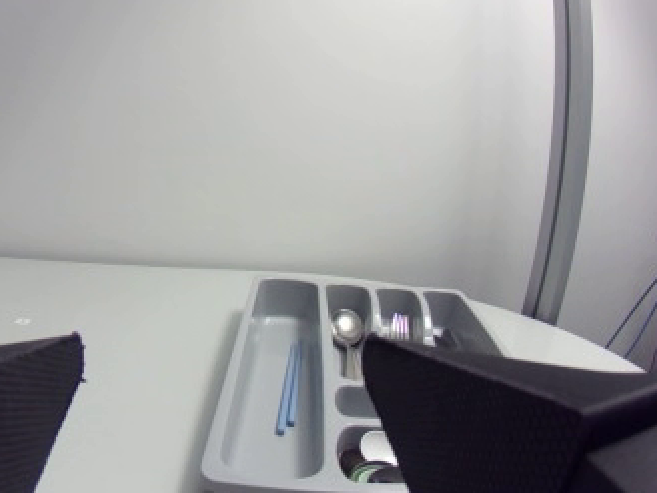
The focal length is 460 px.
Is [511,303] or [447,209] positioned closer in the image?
[447,209]

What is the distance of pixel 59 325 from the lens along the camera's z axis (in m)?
0.49

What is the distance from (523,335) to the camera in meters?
0.63

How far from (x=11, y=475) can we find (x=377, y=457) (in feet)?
0.97

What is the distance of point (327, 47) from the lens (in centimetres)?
74.7

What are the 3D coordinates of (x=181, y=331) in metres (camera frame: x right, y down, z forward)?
(-0.178, 0.106, 0.532)

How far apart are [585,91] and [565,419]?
722 millimetres

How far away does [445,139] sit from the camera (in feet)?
2.78

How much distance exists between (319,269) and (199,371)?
16.95 inches

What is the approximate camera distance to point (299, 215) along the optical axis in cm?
81.6

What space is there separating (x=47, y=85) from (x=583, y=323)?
52.14 inches

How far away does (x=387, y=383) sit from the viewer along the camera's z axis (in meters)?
0.11

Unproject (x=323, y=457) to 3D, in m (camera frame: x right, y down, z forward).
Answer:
(0.002, 0.149, 0.300)

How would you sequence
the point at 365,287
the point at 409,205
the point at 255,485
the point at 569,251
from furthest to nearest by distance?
1. the point at 409,205
2. the point at 569,251
3. the point at 365,287
4. the point at 255,485

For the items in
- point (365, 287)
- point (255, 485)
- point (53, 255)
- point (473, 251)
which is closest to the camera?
point (255, 485)

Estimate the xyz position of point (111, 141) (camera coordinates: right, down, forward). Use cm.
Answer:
(-36.5, -18.1, 69.7)

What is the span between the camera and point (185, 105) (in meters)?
0.71

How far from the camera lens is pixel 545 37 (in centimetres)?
84.8

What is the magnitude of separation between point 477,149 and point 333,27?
1.207 feet

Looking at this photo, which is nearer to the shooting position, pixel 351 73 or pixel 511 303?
pixel 351 73

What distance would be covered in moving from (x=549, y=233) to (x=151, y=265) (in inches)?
27.39

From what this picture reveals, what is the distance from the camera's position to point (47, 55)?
0.62 m

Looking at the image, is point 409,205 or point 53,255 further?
point 409,205
